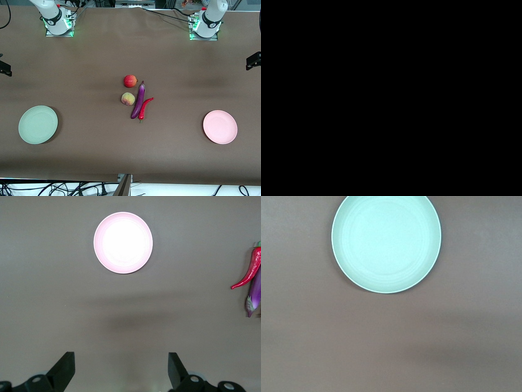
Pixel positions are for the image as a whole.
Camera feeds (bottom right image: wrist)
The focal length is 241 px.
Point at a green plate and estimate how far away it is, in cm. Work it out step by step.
Pixel: (386, 235)
Edges: (346, 196), (426, 276)
Span in pixels = sqrt((426 - 346)^2 + (276 - 196)^2) = 113 px
True span: about 22.8 cm
Distance from the camera = focal length * true span / span in pixels = 241 * 22.8 / 113 = 48.6 cm
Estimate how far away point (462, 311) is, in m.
0.553
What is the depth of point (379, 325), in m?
0.560
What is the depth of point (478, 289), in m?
0.542
